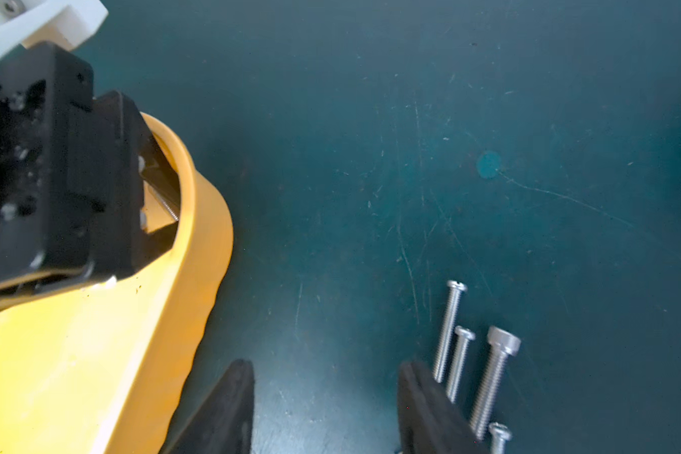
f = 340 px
<question>The thin silver metal screw at pixel (463,335) sideways from the fingers: how far?</question>
<answer>72 mm to the right.</answer>
<question>gripper pushed 100 mm where it points... still short of the thin silver metal screw at pixel (463,335)? Write 1 for yes and 0 for no.</question>
<answer>0</answer>
